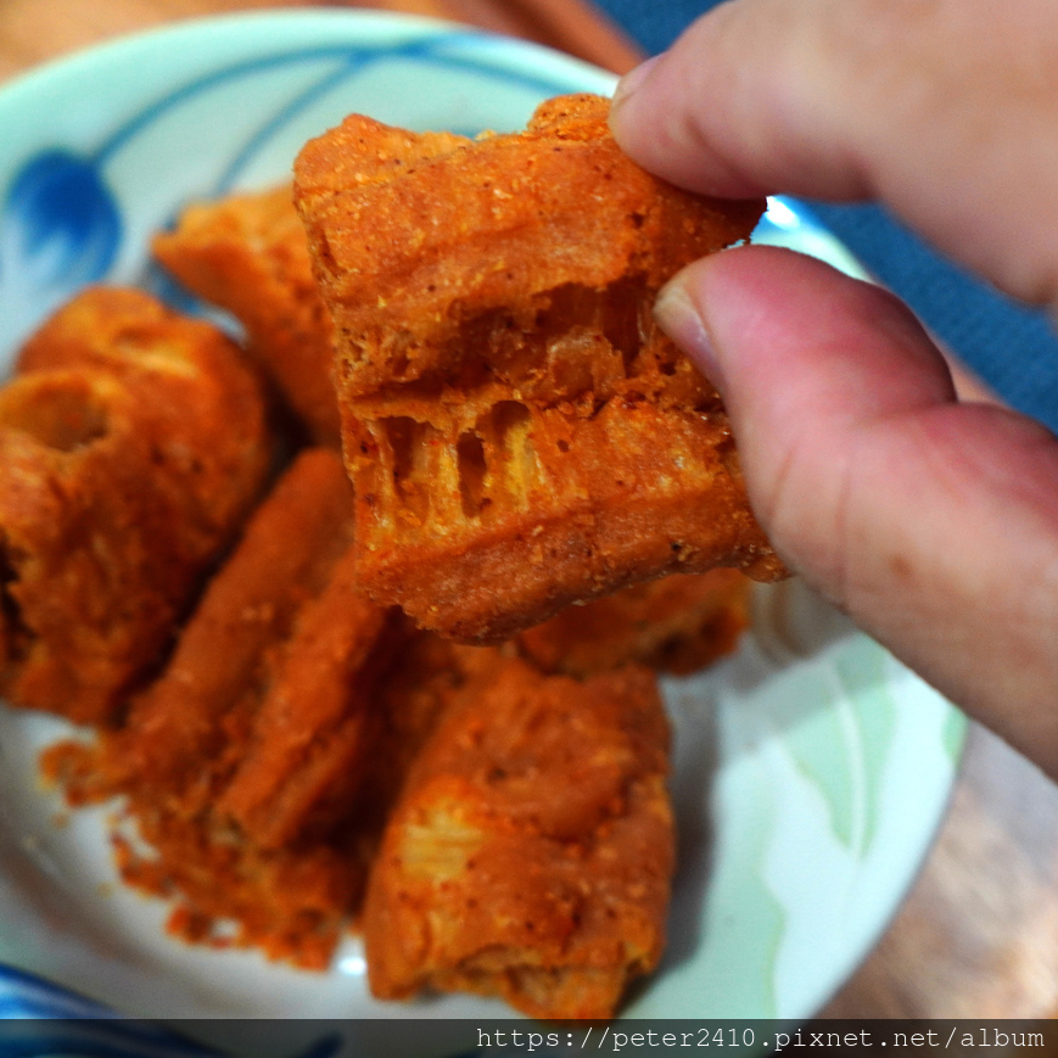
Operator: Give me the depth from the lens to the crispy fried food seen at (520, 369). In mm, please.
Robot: Its depth is about 127 mm.
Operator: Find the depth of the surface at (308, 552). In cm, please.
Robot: It's 18.8 cm away.
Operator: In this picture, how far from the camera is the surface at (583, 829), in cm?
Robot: The depth is 16.8 cm.
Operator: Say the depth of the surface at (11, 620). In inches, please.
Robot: Estimated at 7.1 in.
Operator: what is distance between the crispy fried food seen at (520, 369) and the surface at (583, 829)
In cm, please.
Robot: About 6.4 cm, straight-line.
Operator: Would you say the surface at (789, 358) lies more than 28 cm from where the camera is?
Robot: No
